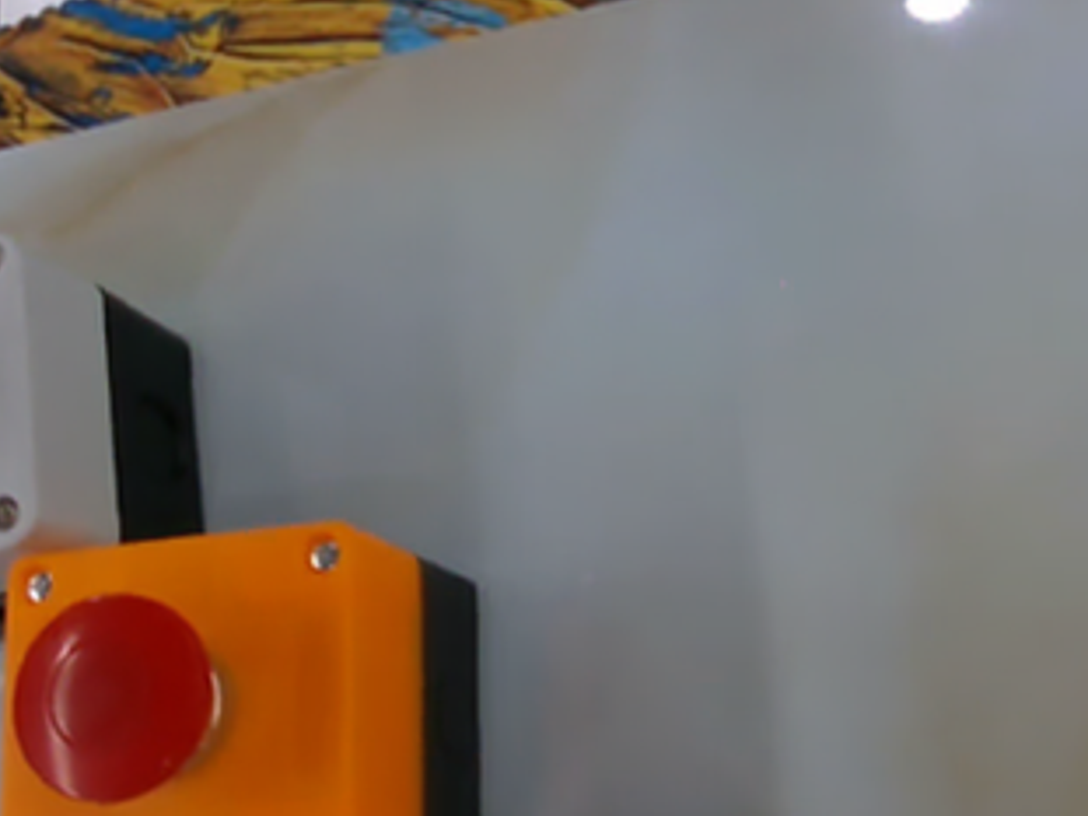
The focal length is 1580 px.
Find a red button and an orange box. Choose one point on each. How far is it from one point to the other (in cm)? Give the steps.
Red button: at (117, 681), depth ≈ 30.1 cm
Orange box: at (243, 670), depth ≈ 31.7 cm
Difference in the image plane ≈ 1.8 cm
Depth difference = 31.7 − 30.1 = 1.6 cm
Distance = √(difference in the image plane² + depth difference²) = √(1.8² + 1.6²) = 2.4 cm
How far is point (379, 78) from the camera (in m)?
0.412
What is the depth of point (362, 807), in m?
0.313
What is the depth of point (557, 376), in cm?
38.6
